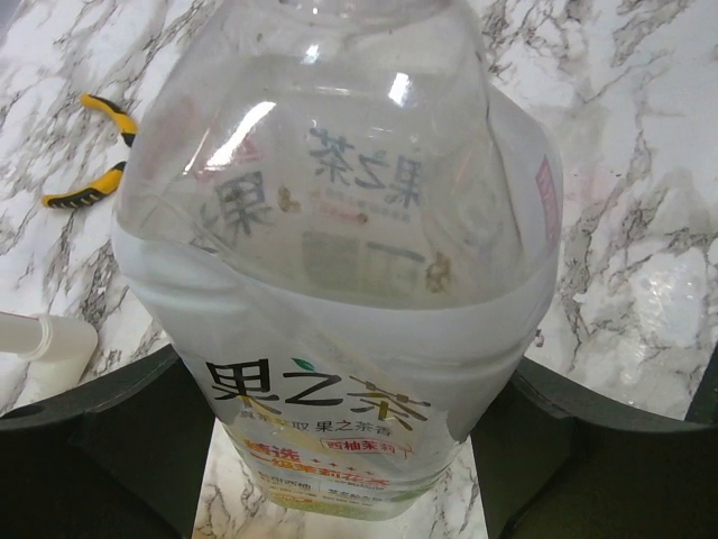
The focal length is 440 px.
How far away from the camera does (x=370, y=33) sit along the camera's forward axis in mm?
80

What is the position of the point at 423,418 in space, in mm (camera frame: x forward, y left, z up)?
(97, -13, -32)

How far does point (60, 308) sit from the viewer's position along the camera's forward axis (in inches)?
14.48

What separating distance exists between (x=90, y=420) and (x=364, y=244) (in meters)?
0.05

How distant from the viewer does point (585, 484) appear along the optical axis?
0.07 metres

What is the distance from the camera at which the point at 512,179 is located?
0.08 meters

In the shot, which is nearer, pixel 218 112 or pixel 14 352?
pixel 218 112

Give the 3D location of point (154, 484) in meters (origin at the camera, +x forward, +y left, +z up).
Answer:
(0.092, 0.044, -0.044)

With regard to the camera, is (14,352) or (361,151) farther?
(14,352)

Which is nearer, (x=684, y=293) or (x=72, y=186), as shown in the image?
(x=684, y=293)

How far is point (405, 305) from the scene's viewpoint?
0.08m

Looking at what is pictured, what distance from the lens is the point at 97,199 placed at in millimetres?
380

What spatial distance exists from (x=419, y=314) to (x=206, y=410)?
79 mm

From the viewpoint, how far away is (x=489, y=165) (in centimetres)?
8.0

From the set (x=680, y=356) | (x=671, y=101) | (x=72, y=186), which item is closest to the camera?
(x=680, y=356)

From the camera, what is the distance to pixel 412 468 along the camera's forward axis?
0.12m

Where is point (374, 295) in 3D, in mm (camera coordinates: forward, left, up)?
(76, -2, -4)

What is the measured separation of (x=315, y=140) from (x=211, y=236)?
25 millimetres

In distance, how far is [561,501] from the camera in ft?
0.24

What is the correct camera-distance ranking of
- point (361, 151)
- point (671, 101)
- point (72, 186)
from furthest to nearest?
point (72, 186) > point (671, 101) > point (361, 151)

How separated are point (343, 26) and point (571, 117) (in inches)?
10.43

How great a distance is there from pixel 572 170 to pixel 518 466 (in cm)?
24.6

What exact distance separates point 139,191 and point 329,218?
3.5 centimetres
